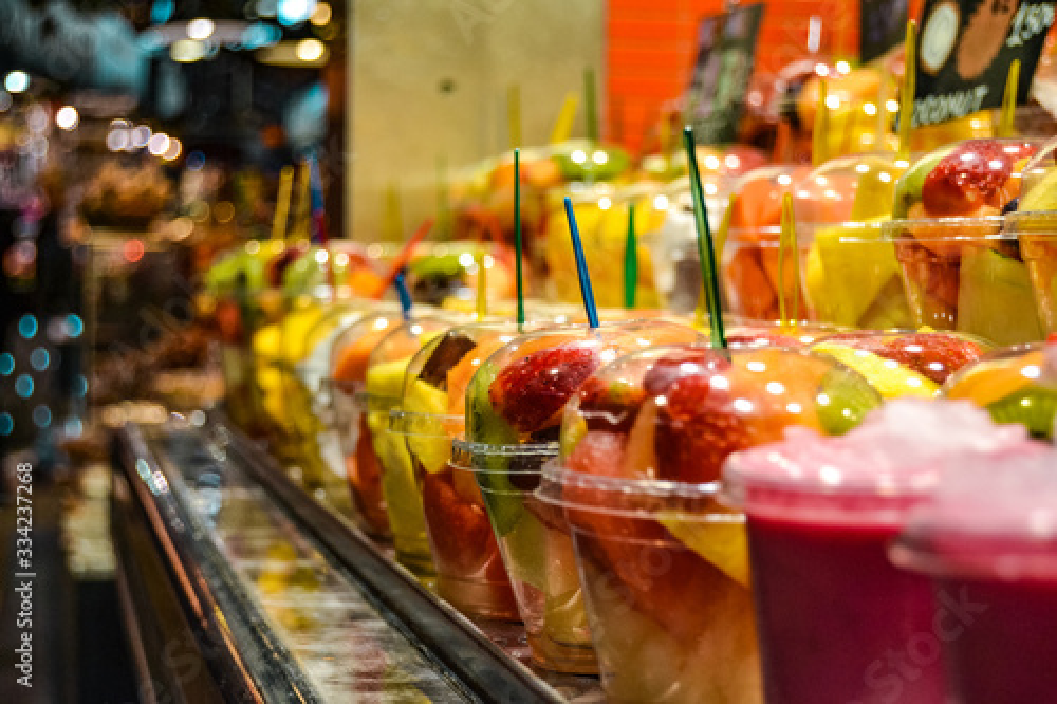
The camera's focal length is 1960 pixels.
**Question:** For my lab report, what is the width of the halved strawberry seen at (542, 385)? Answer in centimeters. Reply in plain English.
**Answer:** Somewhere near 2.8 centimeters.

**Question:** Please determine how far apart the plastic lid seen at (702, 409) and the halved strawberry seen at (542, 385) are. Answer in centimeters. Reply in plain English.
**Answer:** 14.2 centimeters or so.

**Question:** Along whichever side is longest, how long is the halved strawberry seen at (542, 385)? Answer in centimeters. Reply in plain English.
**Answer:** I'd put the halved strawberry seen at (542, 385) at 4.6 centimeters.

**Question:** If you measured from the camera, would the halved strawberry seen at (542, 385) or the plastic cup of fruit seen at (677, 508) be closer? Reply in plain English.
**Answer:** The plastic cup of fruit.

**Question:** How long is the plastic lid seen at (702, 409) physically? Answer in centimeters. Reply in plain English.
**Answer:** Around 10.2 centimeters, longest side.

